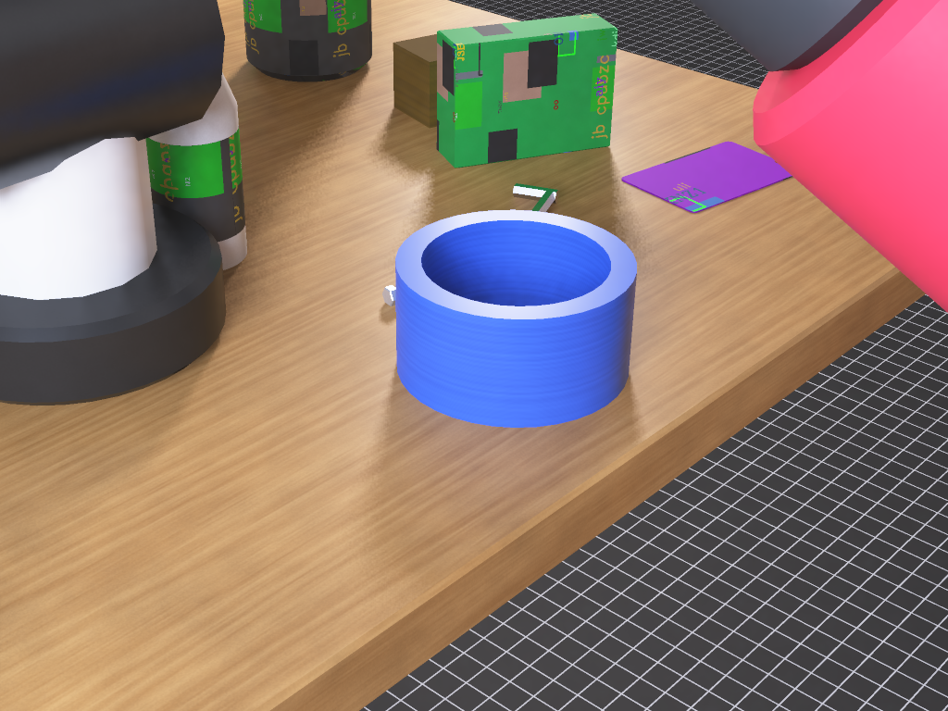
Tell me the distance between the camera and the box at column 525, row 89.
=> 780 mm
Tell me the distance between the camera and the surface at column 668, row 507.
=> 1539 mm
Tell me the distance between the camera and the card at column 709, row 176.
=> 782 mm
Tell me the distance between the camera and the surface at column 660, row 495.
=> 1557 mm
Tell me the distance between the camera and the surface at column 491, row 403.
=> 567 mm
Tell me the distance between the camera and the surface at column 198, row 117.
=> 600 mm
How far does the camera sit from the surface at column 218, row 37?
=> 572 mm
